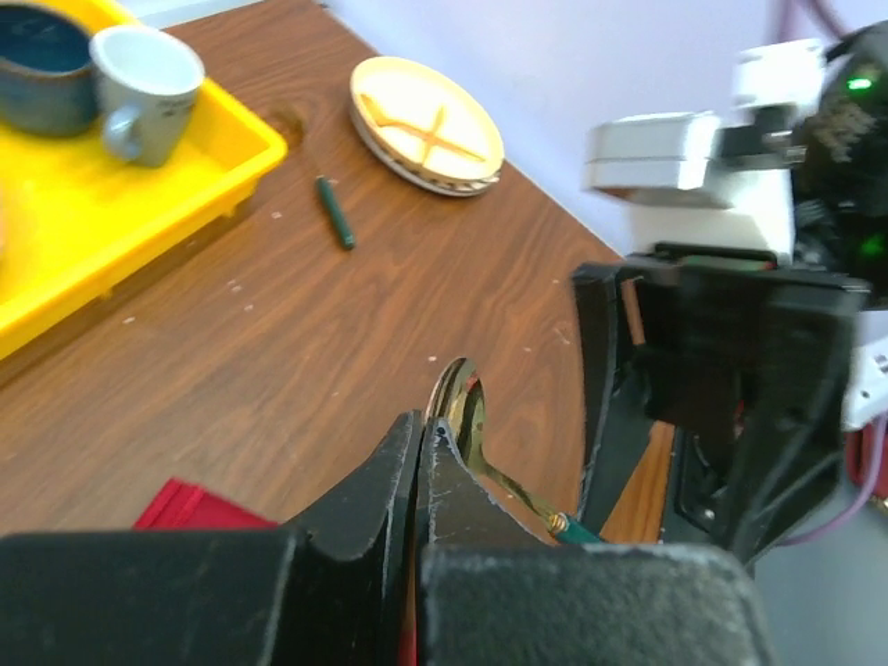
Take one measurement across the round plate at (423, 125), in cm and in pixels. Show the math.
Physical size ≈ 20.4 cm
Edges: (350, 77), (499, 177)
Size in pixels = √((499 − 350)² + (177 − 77)²) = 179 px
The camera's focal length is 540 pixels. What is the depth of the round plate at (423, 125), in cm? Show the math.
Depth = focal length × physical size / size in pixels = 540 × 20.4 / 179 = 61.5 cm
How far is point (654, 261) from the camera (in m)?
0.228
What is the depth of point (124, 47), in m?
0.390
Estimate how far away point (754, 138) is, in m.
0.173
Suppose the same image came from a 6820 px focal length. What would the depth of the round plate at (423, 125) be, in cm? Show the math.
Depth = focal length × physical size / size in pixels = 6820 × 20.4 / 179 = 777.3 cm
